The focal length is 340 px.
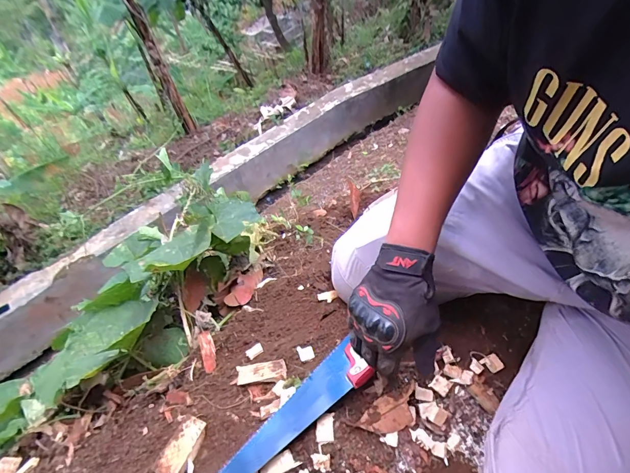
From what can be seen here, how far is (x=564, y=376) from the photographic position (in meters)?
0.364

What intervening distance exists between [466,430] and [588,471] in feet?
0.675

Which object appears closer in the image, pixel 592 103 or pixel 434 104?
pixel 592 103

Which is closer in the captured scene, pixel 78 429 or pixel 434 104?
pixel 434 104

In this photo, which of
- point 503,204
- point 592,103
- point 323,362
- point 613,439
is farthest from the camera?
point 323,362

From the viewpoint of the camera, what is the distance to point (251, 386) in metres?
0.620

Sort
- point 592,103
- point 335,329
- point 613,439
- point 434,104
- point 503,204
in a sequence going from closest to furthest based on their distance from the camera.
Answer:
point 592,103 → point 613,439 → point 434,104 → point 503,204 → point 335,329

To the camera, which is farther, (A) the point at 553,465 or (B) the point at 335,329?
(B) the point at 335,329

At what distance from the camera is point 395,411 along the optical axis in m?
0.515

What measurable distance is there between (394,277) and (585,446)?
0.766ft

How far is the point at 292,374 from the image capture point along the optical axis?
61.7cm

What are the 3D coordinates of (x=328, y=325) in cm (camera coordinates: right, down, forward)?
(2.6, 17.1, 66.6)

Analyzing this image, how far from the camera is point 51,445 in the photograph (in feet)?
2.361

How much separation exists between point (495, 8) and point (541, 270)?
29.1cm

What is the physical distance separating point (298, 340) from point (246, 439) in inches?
7.18

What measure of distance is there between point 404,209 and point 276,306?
1.387 ft

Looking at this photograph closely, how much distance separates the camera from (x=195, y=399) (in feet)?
2.049

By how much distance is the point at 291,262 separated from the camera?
2.948 ft

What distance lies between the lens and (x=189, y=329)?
0.724m

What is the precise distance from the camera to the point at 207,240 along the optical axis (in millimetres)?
707

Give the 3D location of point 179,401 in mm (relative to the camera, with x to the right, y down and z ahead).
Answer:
(-248, 303, 632)

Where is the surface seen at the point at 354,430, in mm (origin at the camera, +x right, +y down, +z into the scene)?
(59, 292, 520)

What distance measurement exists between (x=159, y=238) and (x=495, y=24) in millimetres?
825
